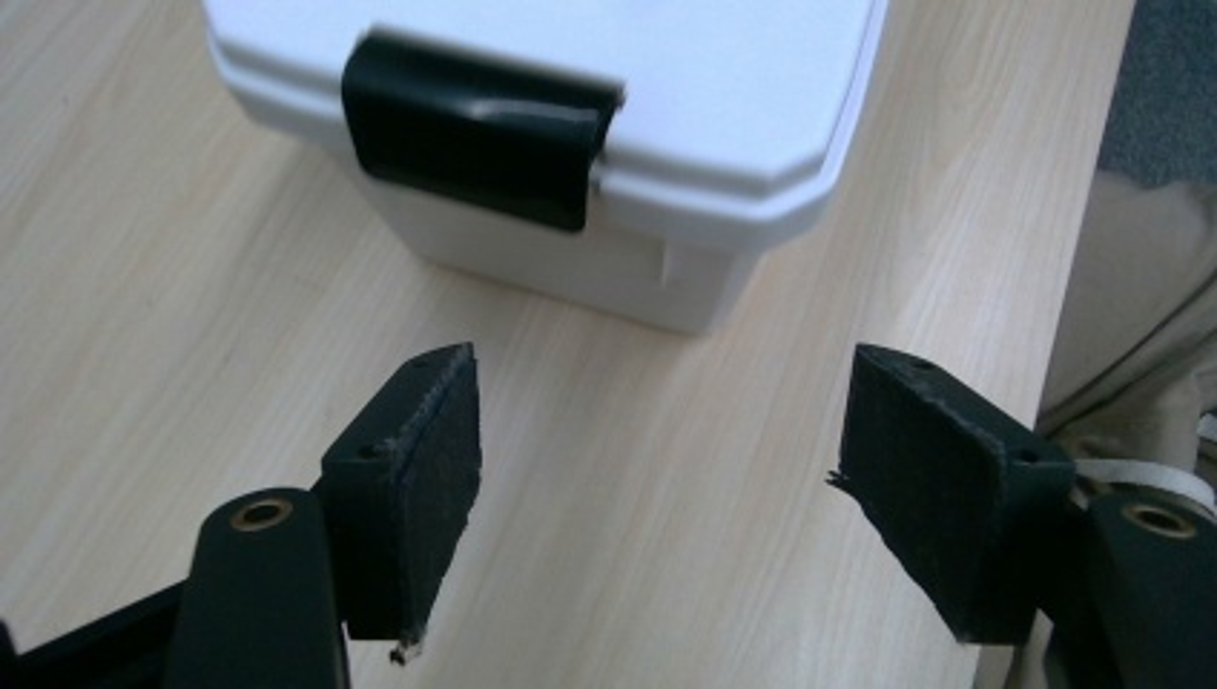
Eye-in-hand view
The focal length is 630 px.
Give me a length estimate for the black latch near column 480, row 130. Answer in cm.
6.5 cm
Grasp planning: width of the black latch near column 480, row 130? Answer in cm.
3.4 cm
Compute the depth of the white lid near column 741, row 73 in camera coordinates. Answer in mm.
148 mm
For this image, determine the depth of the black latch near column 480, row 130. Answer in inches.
5.9 in
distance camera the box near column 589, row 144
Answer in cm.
14.6 cm
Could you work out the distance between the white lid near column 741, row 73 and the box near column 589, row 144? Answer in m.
0.041 m
